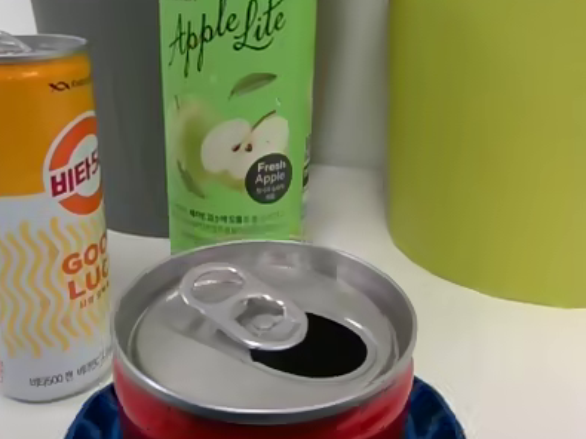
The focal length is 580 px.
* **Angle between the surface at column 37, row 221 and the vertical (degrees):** 0
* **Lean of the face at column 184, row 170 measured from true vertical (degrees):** 1
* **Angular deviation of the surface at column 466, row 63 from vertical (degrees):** 8
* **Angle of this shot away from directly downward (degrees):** 65
